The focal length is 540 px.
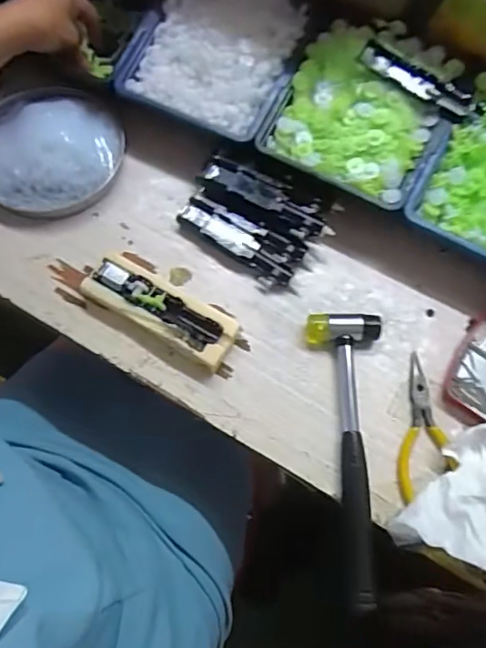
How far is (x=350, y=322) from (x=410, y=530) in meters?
0.171

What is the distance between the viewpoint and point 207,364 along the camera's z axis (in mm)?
456

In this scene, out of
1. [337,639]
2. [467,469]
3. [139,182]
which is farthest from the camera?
[337,639]

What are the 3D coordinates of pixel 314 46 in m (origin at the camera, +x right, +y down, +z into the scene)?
(0.065, -0.253, 0.502)

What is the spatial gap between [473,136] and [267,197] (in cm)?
18.8

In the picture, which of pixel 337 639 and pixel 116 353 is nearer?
pixel 116 353

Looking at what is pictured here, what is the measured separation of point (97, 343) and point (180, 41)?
29.7 centimetres

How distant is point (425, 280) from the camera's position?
1.683 feet

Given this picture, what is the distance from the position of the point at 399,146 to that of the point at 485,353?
0.198 metres

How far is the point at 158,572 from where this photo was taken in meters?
0.439

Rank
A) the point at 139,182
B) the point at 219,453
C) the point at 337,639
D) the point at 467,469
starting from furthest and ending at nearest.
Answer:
the point at 337,639 > the point at 219,453 > the point at 139,182 > the point at 467,469

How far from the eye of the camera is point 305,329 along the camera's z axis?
48.6 centimetres

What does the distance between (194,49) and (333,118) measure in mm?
148

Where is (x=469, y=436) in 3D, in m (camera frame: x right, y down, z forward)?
(0.176, 0.088, 0.424)

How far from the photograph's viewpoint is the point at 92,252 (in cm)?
50.8

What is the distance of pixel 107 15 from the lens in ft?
1.945

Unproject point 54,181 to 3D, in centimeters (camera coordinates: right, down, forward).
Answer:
(-18.2, -13.7, 52.3)

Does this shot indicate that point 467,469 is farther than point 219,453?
No

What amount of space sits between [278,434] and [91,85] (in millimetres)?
390

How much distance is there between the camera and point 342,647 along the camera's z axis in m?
0.844

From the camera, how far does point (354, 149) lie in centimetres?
48.3

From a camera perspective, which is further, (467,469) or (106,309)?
(106,309)

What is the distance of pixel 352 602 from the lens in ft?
2.849
